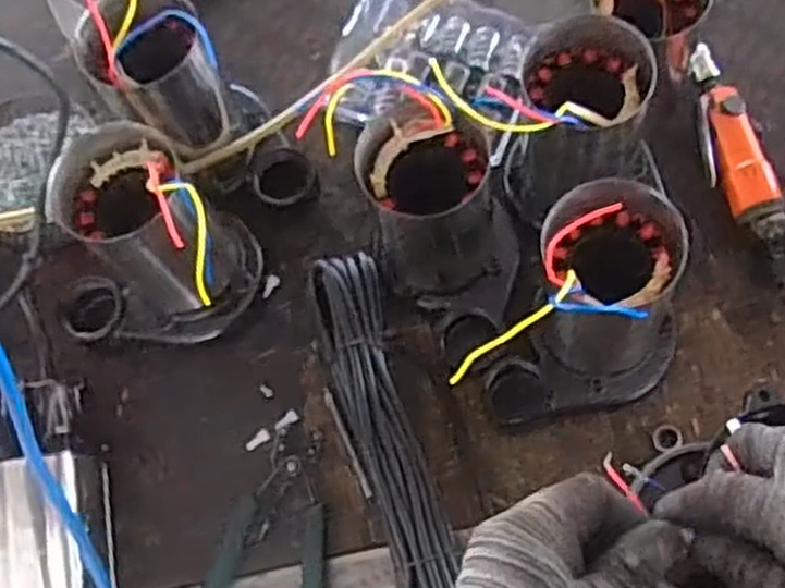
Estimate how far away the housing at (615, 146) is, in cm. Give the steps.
Edge pixels: (559, 20), (540, 227)
True size ~ 16.1 cm
Size in pixels = sqrt((559 - 540)**2 + (227 - 20)**2) = 208 px
Focal length ~ 860 px
Depth = focal length * true size / size in pixels = 860 * 16.1 / 208 = 66.6 cm
